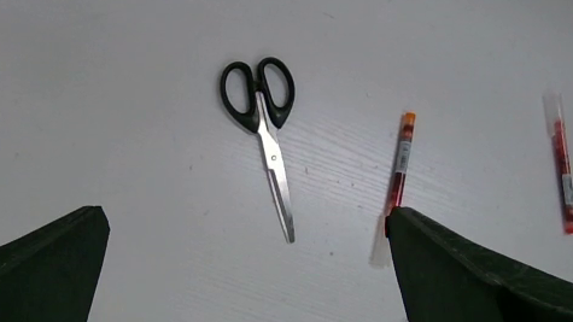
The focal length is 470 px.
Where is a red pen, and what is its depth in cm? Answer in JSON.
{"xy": [553, 100], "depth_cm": 47.7}
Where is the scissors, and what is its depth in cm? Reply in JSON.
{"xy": [263, 115], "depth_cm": 39.7}
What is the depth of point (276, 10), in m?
0.420
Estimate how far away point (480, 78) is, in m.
0.460
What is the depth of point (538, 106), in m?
0.471
